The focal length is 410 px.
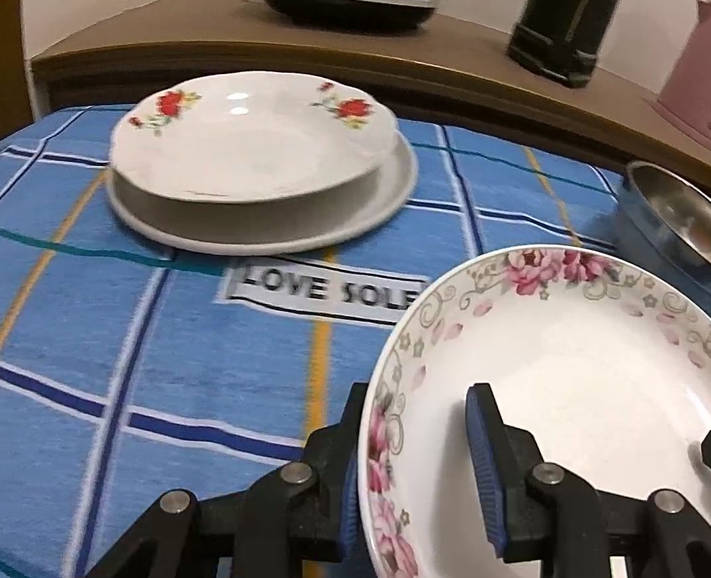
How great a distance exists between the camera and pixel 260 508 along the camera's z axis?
7.0cm

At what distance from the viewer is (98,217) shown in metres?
0.197

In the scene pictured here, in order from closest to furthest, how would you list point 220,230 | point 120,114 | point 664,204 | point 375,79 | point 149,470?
point 149,470 → point 220,230 → point 664,204 → point 120,114 → point 375,79

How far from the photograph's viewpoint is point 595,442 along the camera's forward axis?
0.399 ft

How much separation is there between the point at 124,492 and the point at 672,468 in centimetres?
20.4

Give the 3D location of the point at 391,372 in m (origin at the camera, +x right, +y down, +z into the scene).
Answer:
(0.010, 0.023, 0.110)

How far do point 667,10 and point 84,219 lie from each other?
0.959 metres

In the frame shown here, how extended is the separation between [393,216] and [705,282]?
185mm

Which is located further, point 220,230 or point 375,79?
point 375,79

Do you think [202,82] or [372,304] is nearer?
[372,304]

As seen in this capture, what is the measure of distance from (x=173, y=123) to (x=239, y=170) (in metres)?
0.066

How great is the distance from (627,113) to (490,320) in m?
0.433

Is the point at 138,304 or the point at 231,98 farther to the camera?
the point at 231,98

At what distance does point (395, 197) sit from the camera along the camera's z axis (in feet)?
0.750

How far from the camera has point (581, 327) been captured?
0.150m

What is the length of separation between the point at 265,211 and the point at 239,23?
0.295 metres

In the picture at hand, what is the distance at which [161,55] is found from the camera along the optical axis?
0.993 ft

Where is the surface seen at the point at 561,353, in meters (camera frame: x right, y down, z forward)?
(0.080, 0.026, 0.144)

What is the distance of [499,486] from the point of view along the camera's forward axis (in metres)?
0.074

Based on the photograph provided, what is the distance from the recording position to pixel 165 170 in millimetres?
223

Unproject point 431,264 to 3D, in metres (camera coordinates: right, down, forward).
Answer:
(0.039, -0.012, 0.206)

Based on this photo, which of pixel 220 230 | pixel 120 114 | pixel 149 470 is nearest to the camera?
pixel 149 470

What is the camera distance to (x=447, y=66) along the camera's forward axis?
31.9cm
